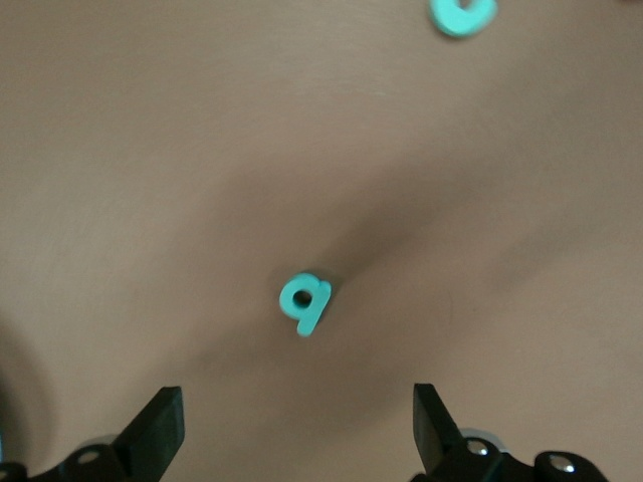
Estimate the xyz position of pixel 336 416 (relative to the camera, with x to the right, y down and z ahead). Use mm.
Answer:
(7, 104, 236)

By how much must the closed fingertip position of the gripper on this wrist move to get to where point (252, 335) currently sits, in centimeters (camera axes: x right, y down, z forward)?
(-3.0, -1.1, 5.5)

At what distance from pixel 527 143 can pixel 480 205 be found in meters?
0.035

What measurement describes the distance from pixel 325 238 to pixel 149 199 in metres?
0.091

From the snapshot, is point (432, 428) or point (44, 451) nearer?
point (432, 428)

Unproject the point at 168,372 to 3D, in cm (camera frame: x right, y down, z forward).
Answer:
(-9.2, 7.5, 22.9)

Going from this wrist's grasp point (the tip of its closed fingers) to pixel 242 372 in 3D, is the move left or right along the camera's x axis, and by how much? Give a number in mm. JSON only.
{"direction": "left", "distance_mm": 38}

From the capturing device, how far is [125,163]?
0.625ft

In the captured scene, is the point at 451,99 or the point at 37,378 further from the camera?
the point at 37,378

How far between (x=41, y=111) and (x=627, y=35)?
0.875ft

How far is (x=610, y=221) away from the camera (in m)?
0.193

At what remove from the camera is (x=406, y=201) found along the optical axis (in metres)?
0.193

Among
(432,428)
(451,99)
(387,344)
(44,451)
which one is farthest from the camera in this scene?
(44,451)

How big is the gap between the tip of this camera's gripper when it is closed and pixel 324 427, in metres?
0.090

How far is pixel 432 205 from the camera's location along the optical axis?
193mm

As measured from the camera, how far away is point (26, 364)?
0.753 feet

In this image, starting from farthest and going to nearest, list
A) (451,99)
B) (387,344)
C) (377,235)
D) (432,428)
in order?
(387,344)
(377,235)
(451,99)
(432,428)

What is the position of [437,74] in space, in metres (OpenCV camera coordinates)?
(0.051, -0.077, 0.174)

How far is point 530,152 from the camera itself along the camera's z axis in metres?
0.184

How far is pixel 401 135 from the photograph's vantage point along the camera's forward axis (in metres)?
0.183

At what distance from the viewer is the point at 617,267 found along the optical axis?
201 millimetres

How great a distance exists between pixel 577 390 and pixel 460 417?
0.069m

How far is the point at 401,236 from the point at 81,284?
17.5 centimetres

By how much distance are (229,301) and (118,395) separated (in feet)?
0.321

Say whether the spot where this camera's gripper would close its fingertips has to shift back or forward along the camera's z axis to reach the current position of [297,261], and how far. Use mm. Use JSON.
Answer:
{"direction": "forward", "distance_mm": 40}

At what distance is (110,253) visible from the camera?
20.6 centimetres

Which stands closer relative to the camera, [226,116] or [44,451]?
[226,116]
